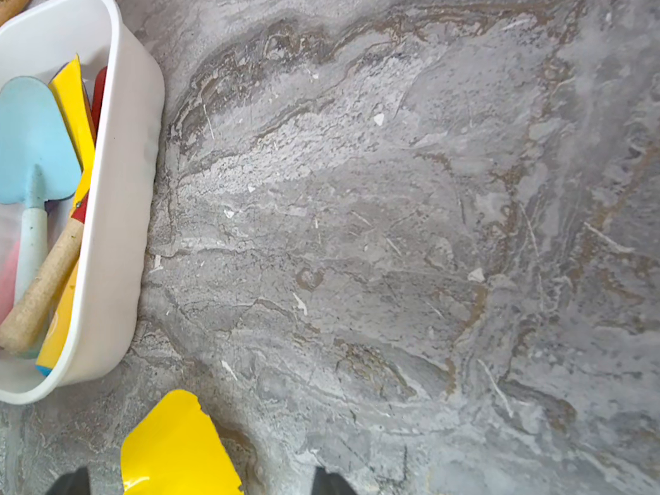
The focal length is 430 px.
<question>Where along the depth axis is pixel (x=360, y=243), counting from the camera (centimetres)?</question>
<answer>23 centimetres</answer>
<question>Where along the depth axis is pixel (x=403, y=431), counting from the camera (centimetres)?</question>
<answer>21 centimetres</answer>
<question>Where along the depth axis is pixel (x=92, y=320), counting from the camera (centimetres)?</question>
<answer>21 centimetres</answer>
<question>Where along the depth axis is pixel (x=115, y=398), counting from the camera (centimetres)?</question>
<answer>26 centimetres</answer>
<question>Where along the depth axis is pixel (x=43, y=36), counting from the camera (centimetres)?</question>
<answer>27 centimetres</answer>
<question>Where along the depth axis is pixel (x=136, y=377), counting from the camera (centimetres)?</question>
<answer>25 centimetres</answer>
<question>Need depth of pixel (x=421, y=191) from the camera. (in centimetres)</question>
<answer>23 centimetres</answer>
